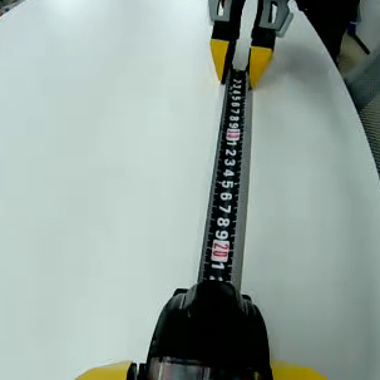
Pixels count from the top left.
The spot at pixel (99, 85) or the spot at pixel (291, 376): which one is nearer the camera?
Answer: spot at pixel (291, 376)
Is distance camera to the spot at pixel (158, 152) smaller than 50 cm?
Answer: Yes.
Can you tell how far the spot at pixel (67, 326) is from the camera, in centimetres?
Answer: 15.4
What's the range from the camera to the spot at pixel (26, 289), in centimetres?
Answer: 16.9
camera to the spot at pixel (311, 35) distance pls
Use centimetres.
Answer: 36.3
